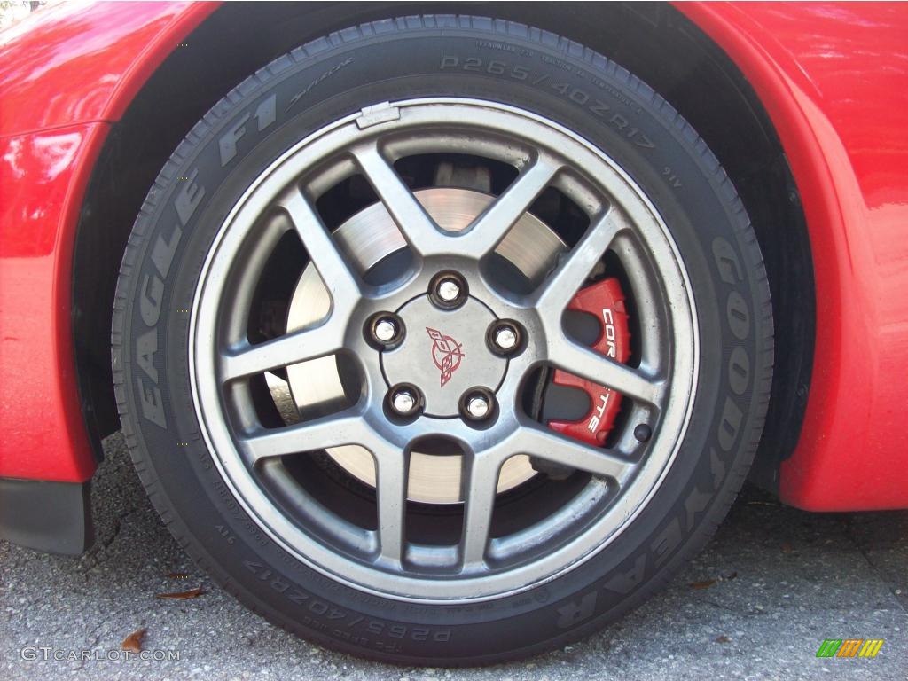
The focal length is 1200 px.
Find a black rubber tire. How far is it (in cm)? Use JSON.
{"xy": [461, 74], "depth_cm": 114.8}
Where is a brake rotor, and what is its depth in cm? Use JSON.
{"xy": [366, 255], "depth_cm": 123.7}
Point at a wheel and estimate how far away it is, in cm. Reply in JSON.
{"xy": [444, 343], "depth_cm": 119.0}
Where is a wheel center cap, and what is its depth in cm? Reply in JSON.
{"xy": [444, 353], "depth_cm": 119.2}
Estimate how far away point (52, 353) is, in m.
1.159
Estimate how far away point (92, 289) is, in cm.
121.5
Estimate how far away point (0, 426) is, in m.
1.174
